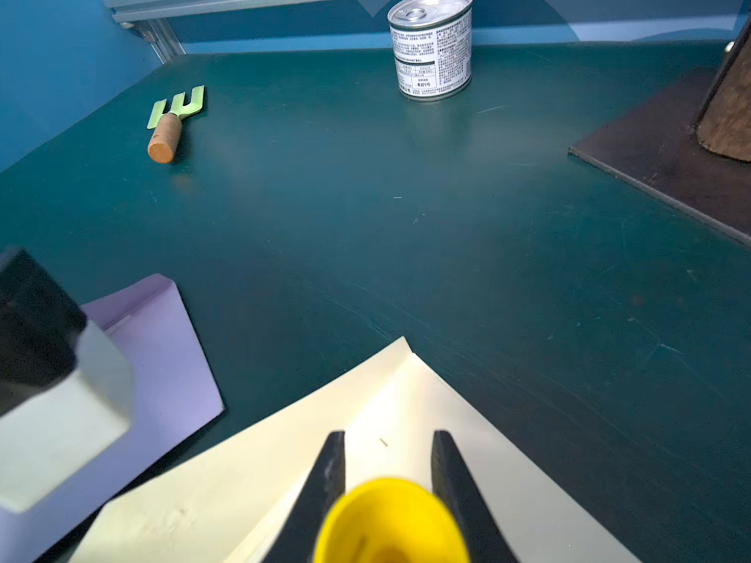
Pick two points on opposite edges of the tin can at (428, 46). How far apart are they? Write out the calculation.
Physical size ~ 7.7 cm
Opposite edges: (392, 46), (471, 46)
Apparent size = 471 - 392 = 79 px
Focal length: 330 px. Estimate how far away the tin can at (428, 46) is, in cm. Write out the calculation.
Depth = focal length * physical size / apparent size = 330 * 7.7 / 79 = 32.2 cm
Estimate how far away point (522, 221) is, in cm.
22.1
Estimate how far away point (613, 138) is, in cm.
25.1
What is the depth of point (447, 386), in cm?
16.2
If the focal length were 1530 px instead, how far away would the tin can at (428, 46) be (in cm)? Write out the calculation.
Depth = focal length * physical size / apparent size = 1530 * 7.7 / 79 = 149.1 cm
